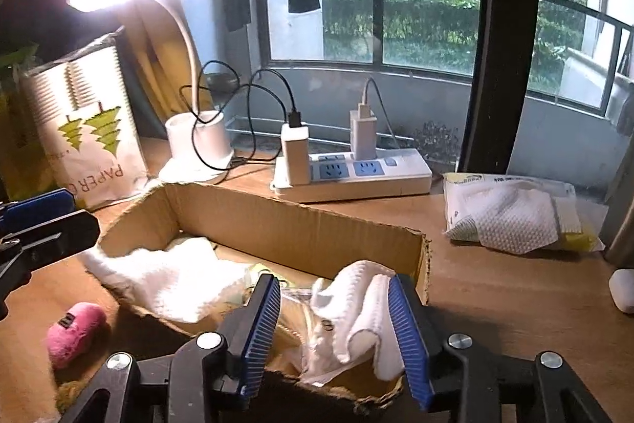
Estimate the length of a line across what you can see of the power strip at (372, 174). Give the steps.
True size ≈ 19.0 cm
Edges: (273, 181), (430, 170)
Apparent size = √((430 - 273)² + (181 - 170)²) = 157 px
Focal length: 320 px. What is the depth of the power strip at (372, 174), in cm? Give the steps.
Depth = focal length · true size / apparent size = 320 · 19.0 / 157 = 38.7 cm
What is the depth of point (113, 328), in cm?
22.0
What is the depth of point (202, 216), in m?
0.30
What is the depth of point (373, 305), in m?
0.17
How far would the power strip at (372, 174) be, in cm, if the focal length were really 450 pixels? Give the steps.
Depth = focal length · true size / apparent size = 450 · 19.0 / 157 = 54.5 cm
